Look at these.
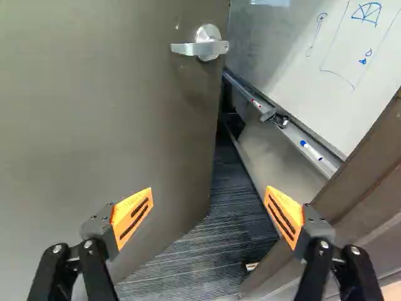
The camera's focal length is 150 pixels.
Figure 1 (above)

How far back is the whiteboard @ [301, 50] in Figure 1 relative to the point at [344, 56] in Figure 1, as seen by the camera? Roughly 17.9 centimetres
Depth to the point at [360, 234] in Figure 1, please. Roughly 21.1 centimetres
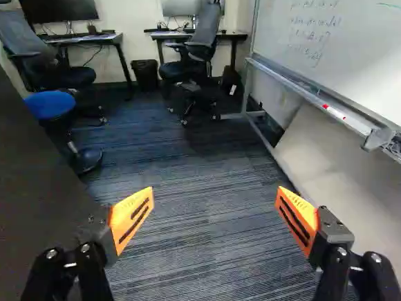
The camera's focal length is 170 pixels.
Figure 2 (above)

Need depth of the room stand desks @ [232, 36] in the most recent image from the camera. Roughly 219.8 centimetres
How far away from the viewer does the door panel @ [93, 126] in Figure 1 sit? Roughly 36.3 centimetres
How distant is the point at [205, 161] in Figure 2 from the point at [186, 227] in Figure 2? Roughly 58.7 centimetres
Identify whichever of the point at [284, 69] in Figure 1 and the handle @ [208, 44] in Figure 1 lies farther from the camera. The point at [284, 69] in Figure 1
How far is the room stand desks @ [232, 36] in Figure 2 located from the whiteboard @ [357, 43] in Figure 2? Roughly 196.4 centimetres
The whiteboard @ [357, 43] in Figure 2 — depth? Roughly 58.9 centimetres
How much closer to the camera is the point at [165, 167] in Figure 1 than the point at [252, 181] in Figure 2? 67.1 centimetres
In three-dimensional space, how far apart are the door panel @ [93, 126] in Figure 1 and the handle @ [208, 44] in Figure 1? Roughly 34.9 centimetres
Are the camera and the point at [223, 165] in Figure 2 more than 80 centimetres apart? Yes
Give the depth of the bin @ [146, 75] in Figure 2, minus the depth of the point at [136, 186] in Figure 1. 205.0 centimetres
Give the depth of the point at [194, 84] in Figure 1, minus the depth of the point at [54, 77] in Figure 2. -112.7 centimetres
